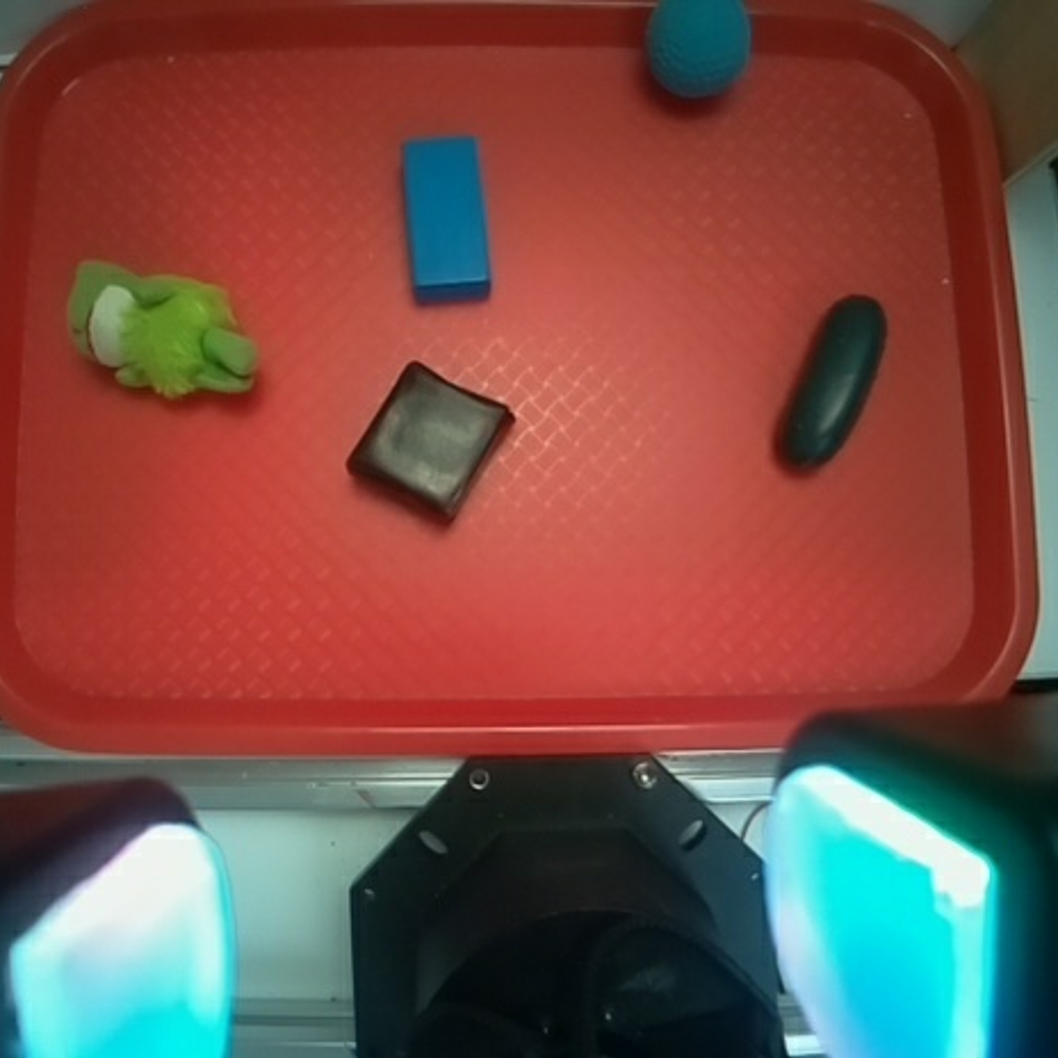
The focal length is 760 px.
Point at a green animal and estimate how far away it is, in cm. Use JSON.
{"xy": [160, 331], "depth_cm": 24.8}
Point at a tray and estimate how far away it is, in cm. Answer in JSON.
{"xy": [500, 685], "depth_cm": 27.3}
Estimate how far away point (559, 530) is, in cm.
27.6
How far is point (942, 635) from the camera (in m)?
0.28
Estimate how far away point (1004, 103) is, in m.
0.27
